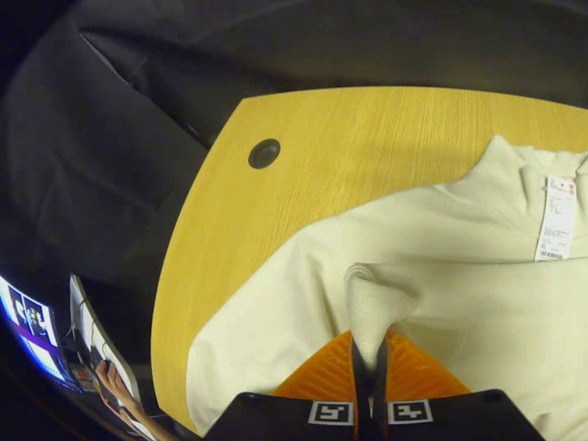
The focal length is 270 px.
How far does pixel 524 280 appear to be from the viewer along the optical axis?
0.522ft

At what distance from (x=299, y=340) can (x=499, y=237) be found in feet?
0.767

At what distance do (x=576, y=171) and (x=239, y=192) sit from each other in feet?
1.467

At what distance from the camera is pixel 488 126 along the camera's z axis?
0.794 feet

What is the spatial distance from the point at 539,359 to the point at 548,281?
3.41 inches

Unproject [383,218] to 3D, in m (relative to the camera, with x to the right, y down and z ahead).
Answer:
(0.090, -0.002, 0.258)

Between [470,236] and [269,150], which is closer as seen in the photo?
[470,236]

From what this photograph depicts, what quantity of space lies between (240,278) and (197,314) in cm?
10.3

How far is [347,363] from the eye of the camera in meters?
0.105

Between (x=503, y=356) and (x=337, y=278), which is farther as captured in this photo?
(x=337, y=278)

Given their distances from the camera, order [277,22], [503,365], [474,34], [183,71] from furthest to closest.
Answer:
[183,71] > [277,22] > [474,34] > [503,365]

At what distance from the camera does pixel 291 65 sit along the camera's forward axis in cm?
36.9

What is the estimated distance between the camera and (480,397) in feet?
0.169

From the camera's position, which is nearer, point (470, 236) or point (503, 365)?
point (503, 365)

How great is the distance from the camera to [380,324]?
130mm

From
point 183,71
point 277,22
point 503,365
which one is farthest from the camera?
point 183,71

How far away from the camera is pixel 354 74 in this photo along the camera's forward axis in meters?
0.347

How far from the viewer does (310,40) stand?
0.303 meters

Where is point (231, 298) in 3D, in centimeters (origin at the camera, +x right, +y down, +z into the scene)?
(-8.2, 10.8, 31.2)

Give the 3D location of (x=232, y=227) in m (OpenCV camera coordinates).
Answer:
(-0.087, 0.011, 0.365)

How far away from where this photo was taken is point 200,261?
1.220 feet

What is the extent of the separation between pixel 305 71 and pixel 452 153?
0.287 meters

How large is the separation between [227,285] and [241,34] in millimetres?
424
